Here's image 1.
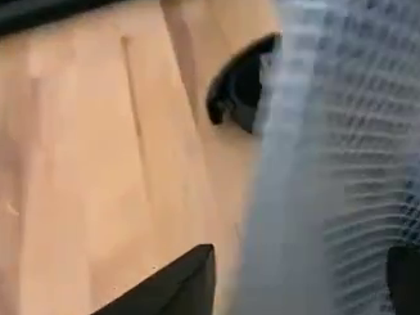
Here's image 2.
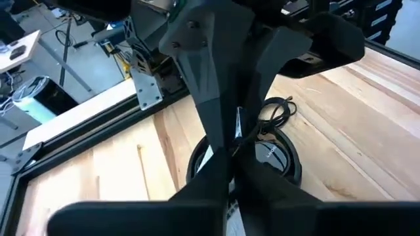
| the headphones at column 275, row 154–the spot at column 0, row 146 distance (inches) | 130 |
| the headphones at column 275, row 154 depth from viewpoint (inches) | 12 |
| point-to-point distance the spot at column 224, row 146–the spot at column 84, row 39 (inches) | 175 |
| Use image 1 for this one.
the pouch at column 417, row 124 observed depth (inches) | 4 |
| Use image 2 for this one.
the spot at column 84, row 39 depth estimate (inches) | 145 |
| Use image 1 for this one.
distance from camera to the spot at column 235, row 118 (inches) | 13 |
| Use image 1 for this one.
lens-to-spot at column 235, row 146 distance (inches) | 12 |
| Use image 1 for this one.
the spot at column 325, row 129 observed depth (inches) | 3 |
